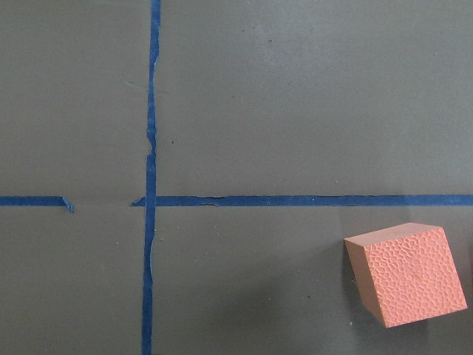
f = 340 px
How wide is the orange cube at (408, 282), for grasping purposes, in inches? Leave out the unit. 3.0
